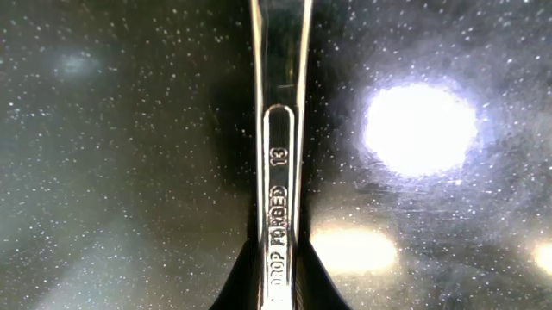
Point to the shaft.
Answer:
(278, 129)

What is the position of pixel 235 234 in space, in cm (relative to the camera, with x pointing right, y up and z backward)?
(-1.2, -2.7, -9.6)

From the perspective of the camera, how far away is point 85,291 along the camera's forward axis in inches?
4.58

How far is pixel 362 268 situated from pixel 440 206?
3.4cm

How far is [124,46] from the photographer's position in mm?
70

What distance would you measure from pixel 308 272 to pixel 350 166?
32 mm

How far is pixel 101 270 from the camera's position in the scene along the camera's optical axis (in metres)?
0.109

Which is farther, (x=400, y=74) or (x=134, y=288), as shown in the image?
(x=134, y=288)

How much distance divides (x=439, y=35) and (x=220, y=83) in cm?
5.4

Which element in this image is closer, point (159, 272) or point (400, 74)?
point (400, 74)

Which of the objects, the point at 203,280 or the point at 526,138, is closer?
the point at 526,138

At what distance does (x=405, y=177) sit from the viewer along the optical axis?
0.082m

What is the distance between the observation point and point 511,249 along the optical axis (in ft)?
0.296

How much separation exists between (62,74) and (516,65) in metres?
0.114

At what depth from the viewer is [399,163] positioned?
80 millimetres

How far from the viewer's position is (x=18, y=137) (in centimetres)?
8.5

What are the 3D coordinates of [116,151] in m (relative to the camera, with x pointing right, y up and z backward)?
(-0.046, 0.001, -0.084)

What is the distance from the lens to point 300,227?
9.4 centimetres
